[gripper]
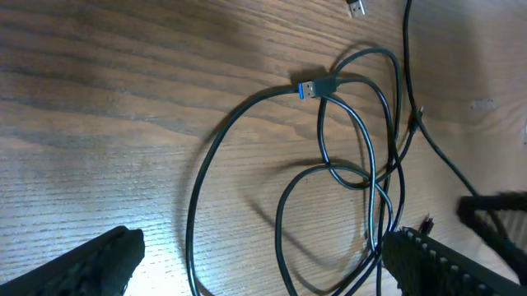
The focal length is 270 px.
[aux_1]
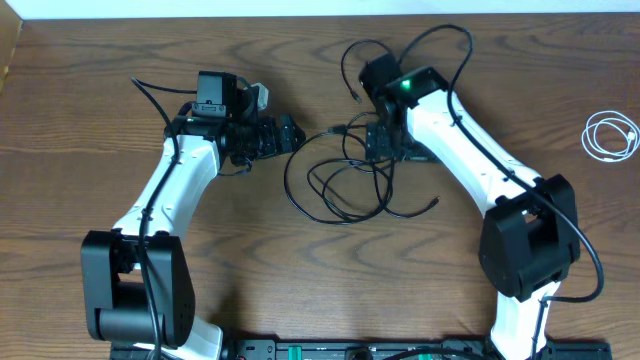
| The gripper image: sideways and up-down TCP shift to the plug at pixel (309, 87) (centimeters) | right by 3.7; up by 2.0 |
